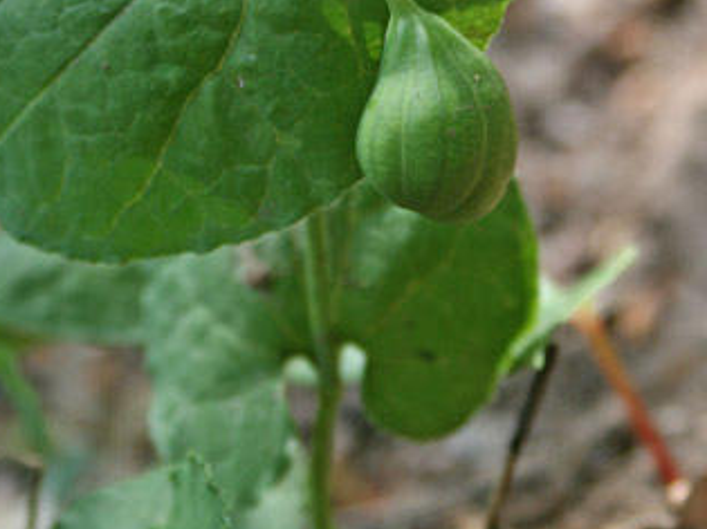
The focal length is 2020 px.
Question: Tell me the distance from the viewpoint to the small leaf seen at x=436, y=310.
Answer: 18.2 centimetres

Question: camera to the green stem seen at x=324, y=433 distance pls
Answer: 18.0 centimetres

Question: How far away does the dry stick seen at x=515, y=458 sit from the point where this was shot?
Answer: 17.8 centimetres

